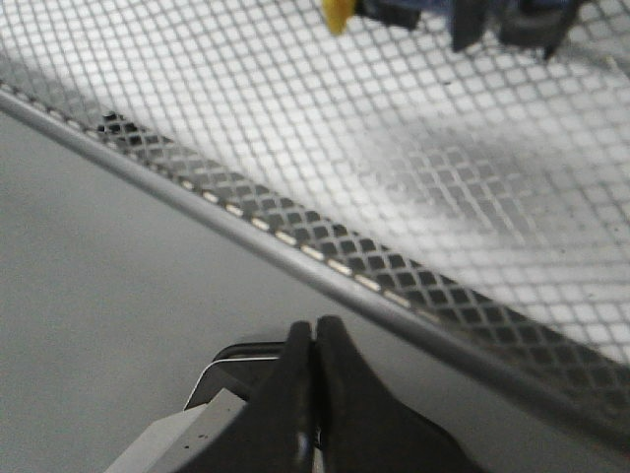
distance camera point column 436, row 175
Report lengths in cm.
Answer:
It's 18.3 centimetres away.
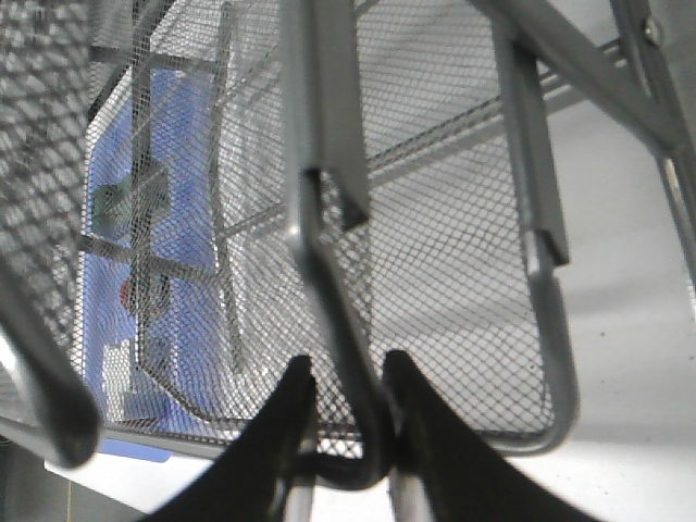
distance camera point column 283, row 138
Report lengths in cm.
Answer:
It's 8.1 centimetres away.
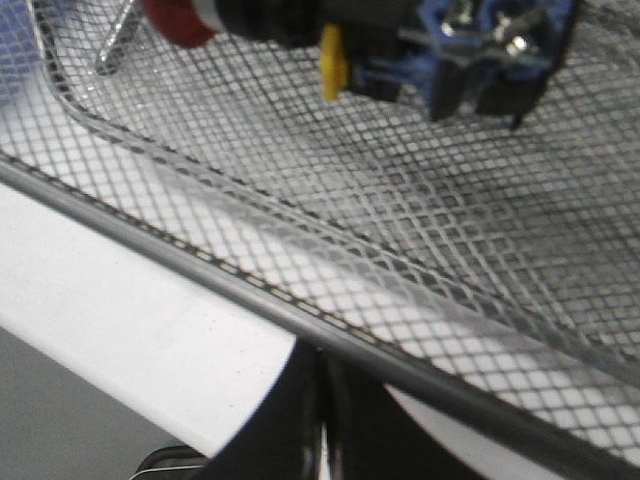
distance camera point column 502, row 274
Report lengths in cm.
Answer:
It's 19.3 centimetres away.
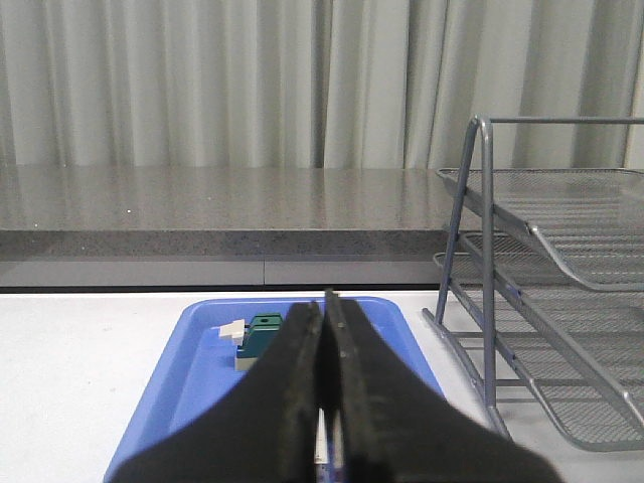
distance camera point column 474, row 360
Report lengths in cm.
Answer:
It's 54.7 centimetres away.
